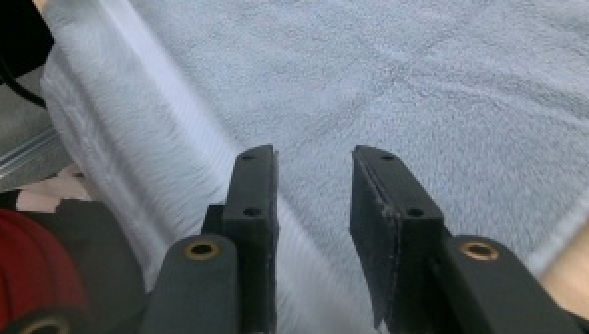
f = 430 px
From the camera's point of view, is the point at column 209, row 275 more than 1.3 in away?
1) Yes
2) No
1) Yes
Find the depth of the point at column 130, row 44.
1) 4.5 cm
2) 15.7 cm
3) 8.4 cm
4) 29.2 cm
4) 29.2 cm
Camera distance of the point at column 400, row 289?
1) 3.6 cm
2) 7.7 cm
2) 7.7 cm
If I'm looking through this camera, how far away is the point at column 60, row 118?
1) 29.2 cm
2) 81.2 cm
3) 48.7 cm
1) 29.2 cm
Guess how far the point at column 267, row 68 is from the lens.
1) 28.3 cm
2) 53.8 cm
1) 28.3 cm
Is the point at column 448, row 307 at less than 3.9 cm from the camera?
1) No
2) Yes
1) No
